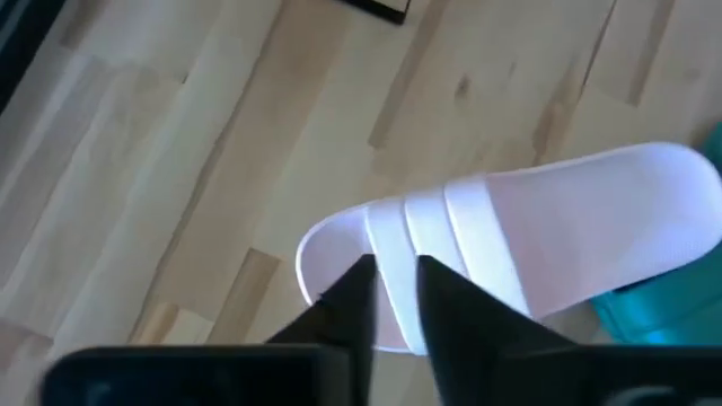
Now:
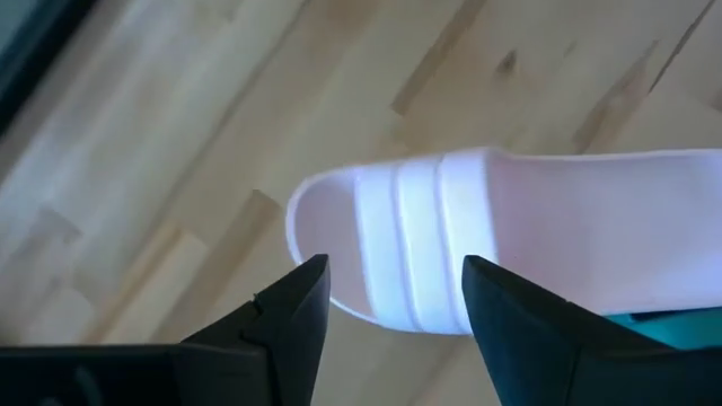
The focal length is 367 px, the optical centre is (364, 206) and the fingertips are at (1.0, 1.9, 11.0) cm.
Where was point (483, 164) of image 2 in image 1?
[485, 188]
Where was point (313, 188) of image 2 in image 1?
[318, 233]
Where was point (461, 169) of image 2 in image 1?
[468, 197]
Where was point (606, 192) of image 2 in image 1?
[576, 192]
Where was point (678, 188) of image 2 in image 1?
[629, 180]
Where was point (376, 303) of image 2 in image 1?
[402, 330]
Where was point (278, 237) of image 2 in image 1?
[284, 288]
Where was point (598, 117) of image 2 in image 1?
[546, 124]
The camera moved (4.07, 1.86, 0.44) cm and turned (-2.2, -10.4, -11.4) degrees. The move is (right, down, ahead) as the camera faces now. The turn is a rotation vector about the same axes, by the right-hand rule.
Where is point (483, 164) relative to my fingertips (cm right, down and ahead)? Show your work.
In image 1: (485, 188)
Lens distortion: small
Corrected for the turn = (485, 188) rotated by (2.2, 10.4, 11.4) degrees = (567, 205)
Shift in x = 567 − 483 = 84 px
Pixels from centre = 567 − 364 = 203 px
Depth = (focal length × move right − pixels from centre × move ahead) / shift = (367 × 4.07 − 203 × 0.44) / 84 = (1493.69 − 89.32) / 84 = 1404.37 / 84 = 16.7 cm
Right of the camera = (x − centre x) × depth / focal length = (483 − 364) × 16.7 / 367 = 5.4 cm
Down from the camera = (y − centre y) × depth / focal length = (164 − 206) × 16.7 / 367 = -1.9 cm
Offset = (right, down, depth) − fingertips = (5.4, -1.9, 16.7) − (1.0, 1.9, 11.0) = (4.4, -3.8, 5.7) cm
If I closed now, would that point be between the fingertips? no
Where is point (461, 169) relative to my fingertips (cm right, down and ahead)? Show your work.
In image 1: (468, 197)
Lens distortion: small
Corrected for the turn = (468, 197) rotated by (2.2, 10.4, 11.4) degrees = (546, 211)
Shift in x = 546 − 461 = 85 px
Pixels from centre = 546 − 364 = 182 px
Depth = (focal length × move right − pixels from centre × move ahead) / shift = (367 × 4.07 − 182 × 0.44) / 85 = (1493.69 − 80.08) / 85 = 1413.61 / 85 = 16.6 cm
Right of the camera = (x − centre x) × depth / focal length = (461 − 364) × 16.6 / 367 = 4.4 cm
Down from the camera = (y − centre y) × depth / focal length = (169 − 206) × 16.6 / 367 = -1.7 cm
Offset = (right, down, depth) − fingertips = (4.4, -1.7, 16.6) − (1.0, 1.9, 11.0) = (3.4, -3.6, 5.6) cm
If I closed now, would that point be between the fingertips? no
